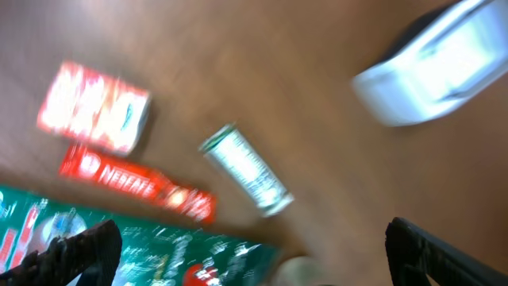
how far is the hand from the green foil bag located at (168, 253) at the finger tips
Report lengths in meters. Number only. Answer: 0.189
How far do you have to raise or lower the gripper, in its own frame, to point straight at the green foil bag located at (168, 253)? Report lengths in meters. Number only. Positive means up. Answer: -0.133
